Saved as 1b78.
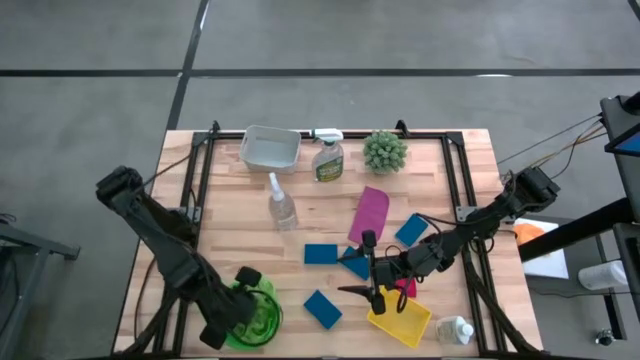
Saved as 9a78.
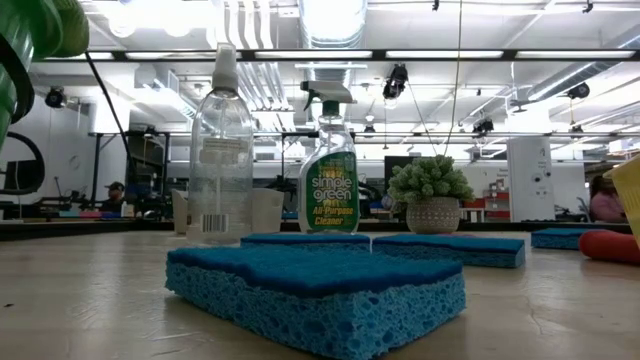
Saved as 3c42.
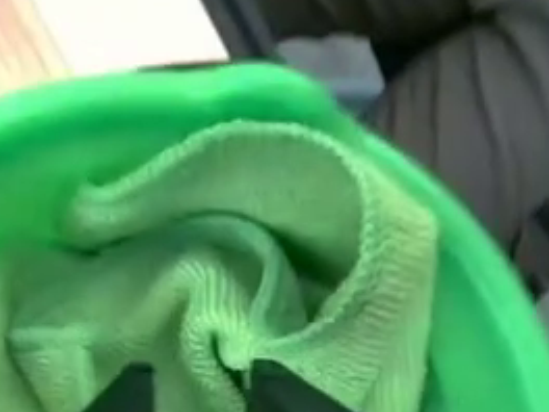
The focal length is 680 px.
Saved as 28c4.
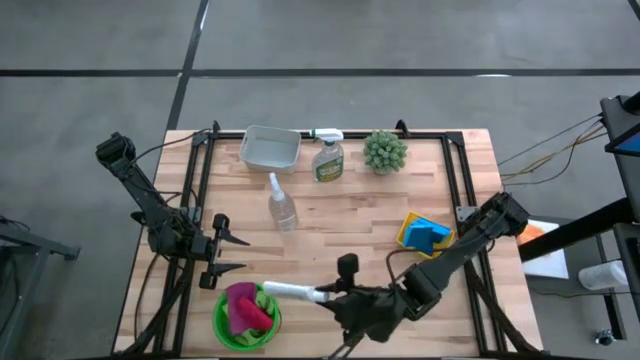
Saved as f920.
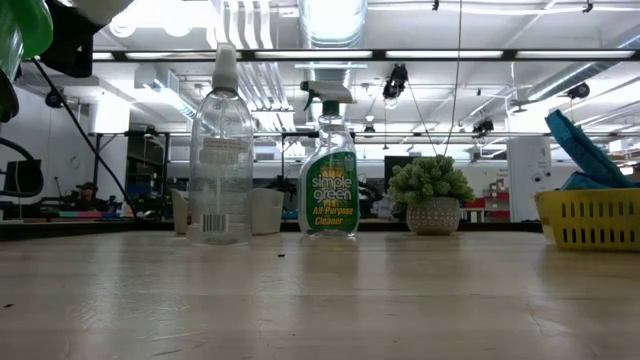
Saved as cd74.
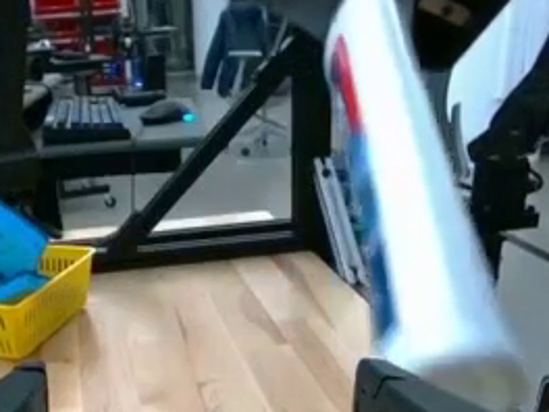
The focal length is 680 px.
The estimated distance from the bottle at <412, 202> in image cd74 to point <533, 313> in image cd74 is one hundred eighteen inches.
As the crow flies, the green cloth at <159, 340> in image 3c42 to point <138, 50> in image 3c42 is seven inches.
